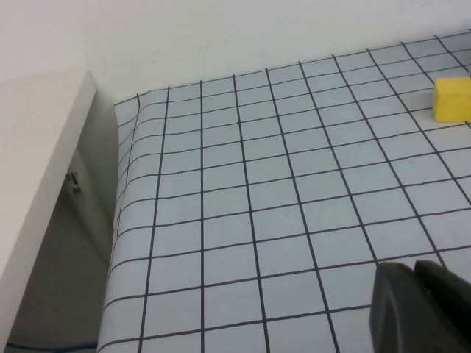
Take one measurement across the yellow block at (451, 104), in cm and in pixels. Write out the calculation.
Physical span ≈ 4.9 cm
Endpoints: (451, 78), (451, 121)
Apparent span = 121 − 78 = 43 px
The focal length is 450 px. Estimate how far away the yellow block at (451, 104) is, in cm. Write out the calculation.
Distance = focal length × physical span ÷ apparent span = 450 × 4.9 ÷ 43 = 51.3 cm
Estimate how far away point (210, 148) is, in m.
0.553
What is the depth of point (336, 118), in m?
0.561
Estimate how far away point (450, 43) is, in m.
0.661
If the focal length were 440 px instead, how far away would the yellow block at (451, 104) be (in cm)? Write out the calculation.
Distance = focal length × physical span ÷ apparent span = 440 × 4.9 ÷ 43 = 50.1 cm
